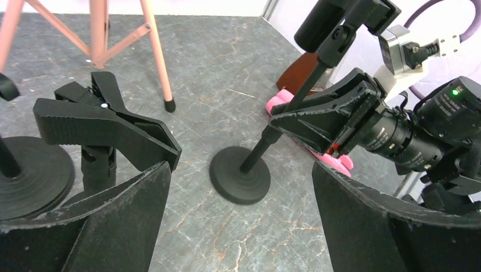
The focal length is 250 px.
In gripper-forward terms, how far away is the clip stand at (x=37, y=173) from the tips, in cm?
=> Approximately 7.3 centimetres.
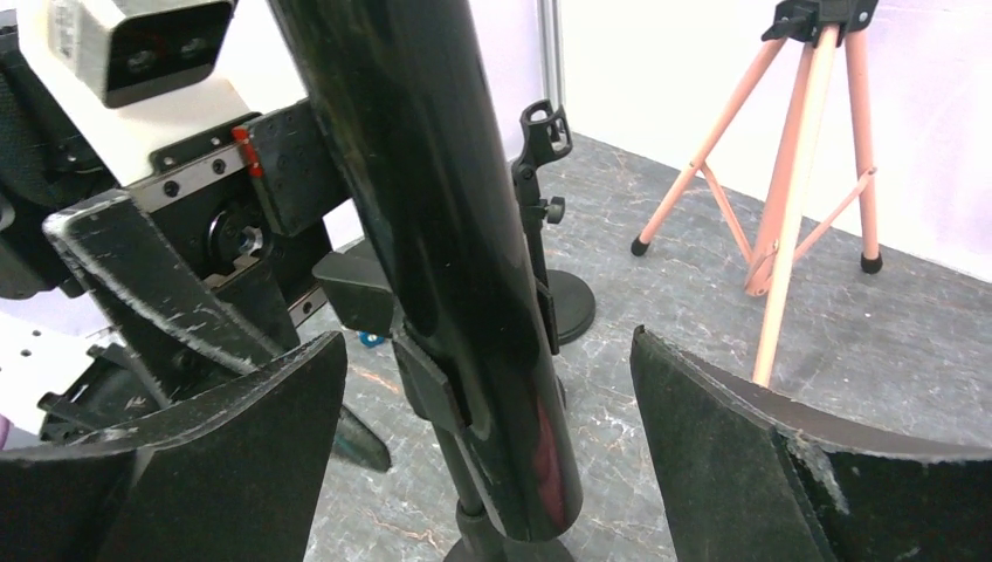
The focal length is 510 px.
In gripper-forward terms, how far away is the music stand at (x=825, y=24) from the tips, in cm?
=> Approximately 26.6 centimetres.
